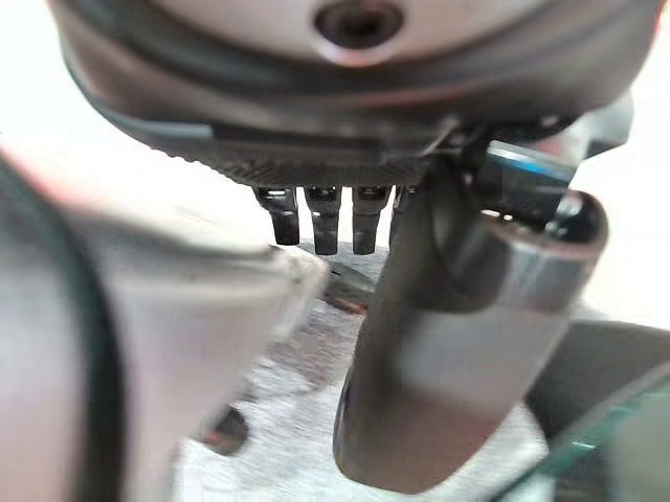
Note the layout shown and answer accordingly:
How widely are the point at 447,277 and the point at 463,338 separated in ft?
0.04

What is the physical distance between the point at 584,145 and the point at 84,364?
120 mm

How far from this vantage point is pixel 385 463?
3.76 inches

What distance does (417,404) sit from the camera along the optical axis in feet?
0.26

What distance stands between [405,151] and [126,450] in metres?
0.11

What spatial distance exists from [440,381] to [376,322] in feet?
0.07

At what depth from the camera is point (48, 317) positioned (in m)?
0.08

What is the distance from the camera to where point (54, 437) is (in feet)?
0.24

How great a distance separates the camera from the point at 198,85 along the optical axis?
0.05 metres

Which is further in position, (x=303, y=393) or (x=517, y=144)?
(x=303, y=393)

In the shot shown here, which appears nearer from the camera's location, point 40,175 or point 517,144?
point 517,144

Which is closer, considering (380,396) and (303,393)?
(380,396)

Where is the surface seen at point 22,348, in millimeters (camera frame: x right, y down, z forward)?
(-75, 19, 71)

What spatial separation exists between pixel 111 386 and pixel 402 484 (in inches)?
3.61

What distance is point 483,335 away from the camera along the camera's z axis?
6.4 centimetres

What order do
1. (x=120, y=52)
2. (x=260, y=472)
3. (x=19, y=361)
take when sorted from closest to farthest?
(x=120, y=52)
(x=19, y=361)
(x=260, y=472)

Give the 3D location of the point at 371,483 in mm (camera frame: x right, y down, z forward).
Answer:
(7, 73, 106)

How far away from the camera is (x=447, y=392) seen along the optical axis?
0.240ft

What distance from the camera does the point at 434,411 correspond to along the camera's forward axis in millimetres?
77

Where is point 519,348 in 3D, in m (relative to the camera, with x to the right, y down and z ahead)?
(0.035, 0.017, 0.065)

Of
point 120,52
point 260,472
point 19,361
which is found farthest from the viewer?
point 260,472

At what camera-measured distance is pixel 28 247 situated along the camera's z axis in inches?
3.02
